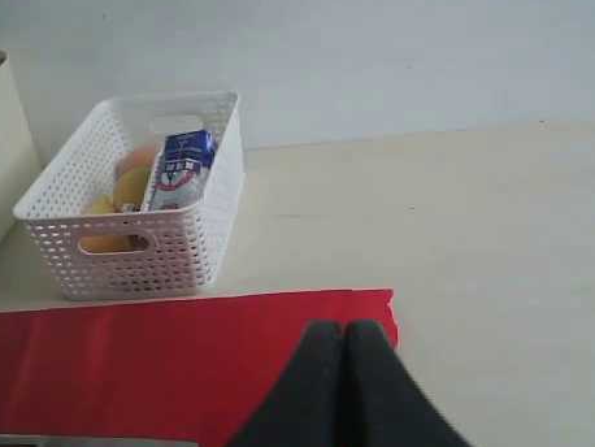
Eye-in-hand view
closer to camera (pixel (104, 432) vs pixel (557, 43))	Pixel (104, 432)
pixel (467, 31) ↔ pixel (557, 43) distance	0.10 m
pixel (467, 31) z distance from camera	0.63 m
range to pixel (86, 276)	0.52 m
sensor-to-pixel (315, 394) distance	0.09 m
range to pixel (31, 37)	0.65 m
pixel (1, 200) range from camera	0.62 m
